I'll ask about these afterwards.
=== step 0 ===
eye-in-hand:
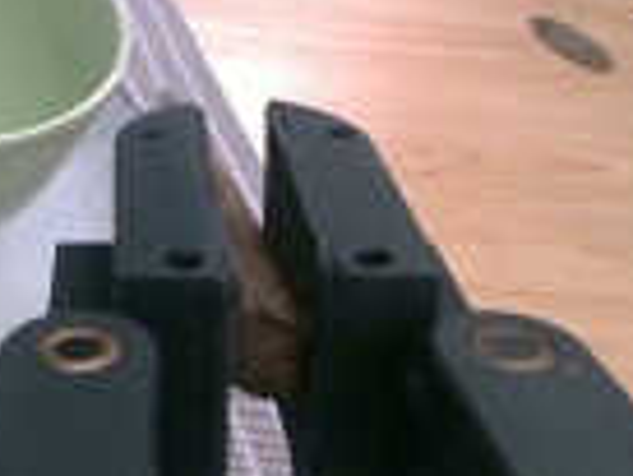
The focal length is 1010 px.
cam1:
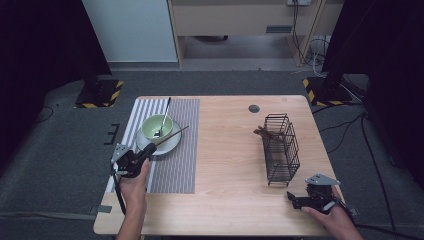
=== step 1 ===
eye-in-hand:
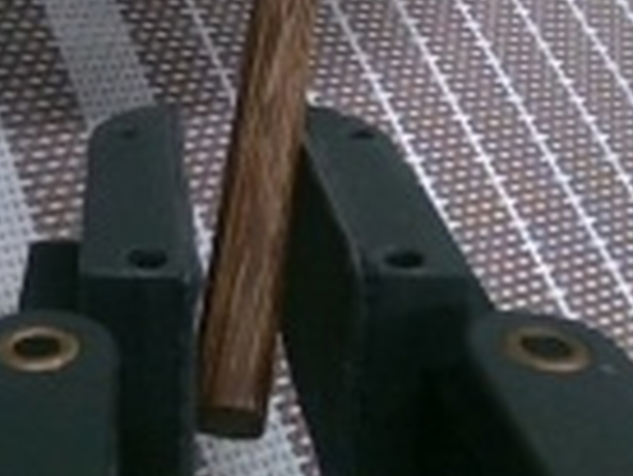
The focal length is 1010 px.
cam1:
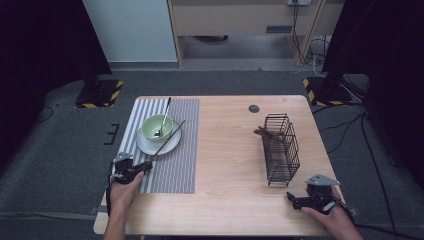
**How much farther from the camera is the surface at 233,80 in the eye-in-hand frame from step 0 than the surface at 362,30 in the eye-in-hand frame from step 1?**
8.2 inches

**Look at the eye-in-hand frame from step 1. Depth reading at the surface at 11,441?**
about 2.4 inches

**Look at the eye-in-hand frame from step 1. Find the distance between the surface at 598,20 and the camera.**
about 7.5 inches

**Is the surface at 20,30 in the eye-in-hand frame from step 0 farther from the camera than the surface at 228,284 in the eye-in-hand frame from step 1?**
yes

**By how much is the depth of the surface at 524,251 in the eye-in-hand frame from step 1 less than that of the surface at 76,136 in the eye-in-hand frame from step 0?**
1.5 inches

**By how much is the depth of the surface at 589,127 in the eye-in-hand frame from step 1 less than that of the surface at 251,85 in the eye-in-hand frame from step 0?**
7.8 inches

